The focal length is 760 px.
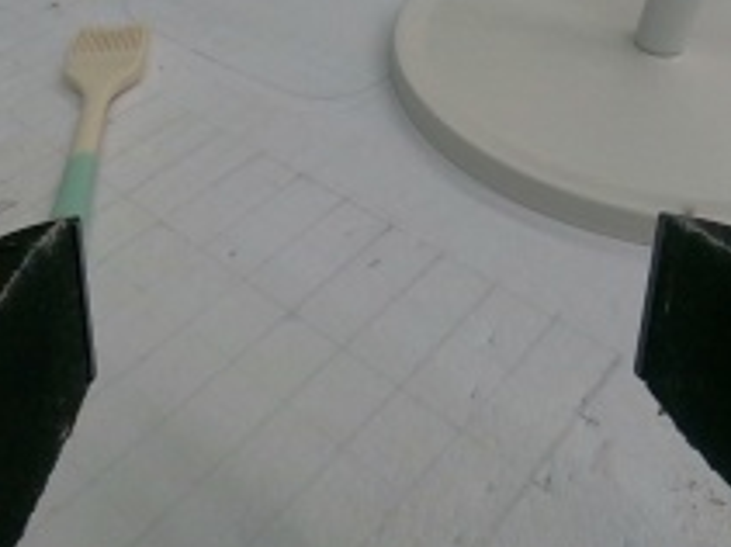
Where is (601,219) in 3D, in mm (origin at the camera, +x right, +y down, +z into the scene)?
(73, -17, 244)

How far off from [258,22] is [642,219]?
190 mm

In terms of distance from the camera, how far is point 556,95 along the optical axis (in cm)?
28.0

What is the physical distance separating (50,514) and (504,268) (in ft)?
0.470

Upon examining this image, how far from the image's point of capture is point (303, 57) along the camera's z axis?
12.37 inches

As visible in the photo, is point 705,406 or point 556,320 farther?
point 556,320

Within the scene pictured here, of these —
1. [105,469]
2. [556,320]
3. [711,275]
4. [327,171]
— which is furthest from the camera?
[327,171]

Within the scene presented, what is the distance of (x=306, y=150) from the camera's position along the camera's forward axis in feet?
0.887

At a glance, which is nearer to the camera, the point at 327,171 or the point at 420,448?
the point at 420,448

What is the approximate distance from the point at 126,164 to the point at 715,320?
21.6cm

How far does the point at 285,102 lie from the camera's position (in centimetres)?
29.1

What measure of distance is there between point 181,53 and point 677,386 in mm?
267

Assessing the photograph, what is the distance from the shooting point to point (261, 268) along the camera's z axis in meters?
0.231

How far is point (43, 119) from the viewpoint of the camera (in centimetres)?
27.9

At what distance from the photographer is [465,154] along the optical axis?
0.262 m

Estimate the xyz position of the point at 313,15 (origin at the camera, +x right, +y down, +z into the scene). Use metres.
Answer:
(-0.024, -0.119, 0.339)

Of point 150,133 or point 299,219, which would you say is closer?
point 299,219

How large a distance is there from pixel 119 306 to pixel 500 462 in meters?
0.114

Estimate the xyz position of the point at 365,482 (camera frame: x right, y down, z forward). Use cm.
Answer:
(-0.1, 5.0, 18.5)

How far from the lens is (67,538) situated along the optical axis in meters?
0.171

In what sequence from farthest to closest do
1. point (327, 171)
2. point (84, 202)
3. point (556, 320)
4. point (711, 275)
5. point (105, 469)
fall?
1. point (327, 171)
2. point (84, 202)
3. point (556, 320)
4. point (105, 469)
5. point (711, 275)

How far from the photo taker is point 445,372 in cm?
20.7

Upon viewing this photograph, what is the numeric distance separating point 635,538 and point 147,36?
26.1 centimetres
